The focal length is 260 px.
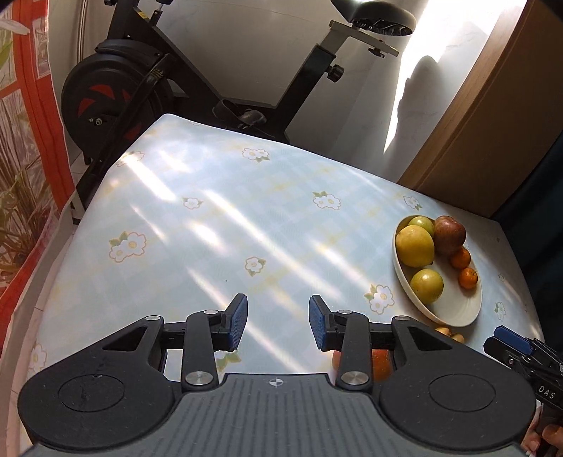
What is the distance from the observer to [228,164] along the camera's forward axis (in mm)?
377

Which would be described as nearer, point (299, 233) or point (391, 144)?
point (299, 233)

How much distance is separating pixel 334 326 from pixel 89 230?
285 mm

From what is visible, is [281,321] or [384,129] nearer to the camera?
[281,321]

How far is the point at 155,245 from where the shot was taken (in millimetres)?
263

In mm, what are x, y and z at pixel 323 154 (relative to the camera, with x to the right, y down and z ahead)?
(196, -344, 1180)

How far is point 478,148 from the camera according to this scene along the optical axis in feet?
1.405

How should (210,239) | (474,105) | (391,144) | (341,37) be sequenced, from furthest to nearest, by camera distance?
1. (391,144)
2. (341,37)
3. (474,105)
4. (210,239)

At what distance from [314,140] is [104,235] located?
3.353 ft

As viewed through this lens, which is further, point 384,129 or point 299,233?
point 384,129

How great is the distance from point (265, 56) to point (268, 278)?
0.898 m

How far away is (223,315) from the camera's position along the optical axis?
104 millimetres

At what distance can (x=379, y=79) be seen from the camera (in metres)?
0.775

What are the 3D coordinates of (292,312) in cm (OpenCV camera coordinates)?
(1.2, 8.7, 26.2)

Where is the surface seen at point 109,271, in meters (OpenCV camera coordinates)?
(-0.176, 0.043, 0.228)

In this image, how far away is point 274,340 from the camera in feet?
0.783

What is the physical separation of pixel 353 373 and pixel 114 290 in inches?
9.60

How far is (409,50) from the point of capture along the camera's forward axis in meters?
0.587

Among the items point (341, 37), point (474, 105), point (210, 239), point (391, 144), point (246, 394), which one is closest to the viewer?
point (246, 394)

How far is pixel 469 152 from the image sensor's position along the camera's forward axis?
44.0 cm

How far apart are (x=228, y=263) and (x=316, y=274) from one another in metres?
0.100

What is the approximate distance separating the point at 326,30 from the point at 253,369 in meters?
1.021

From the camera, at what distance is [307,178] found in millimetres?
410
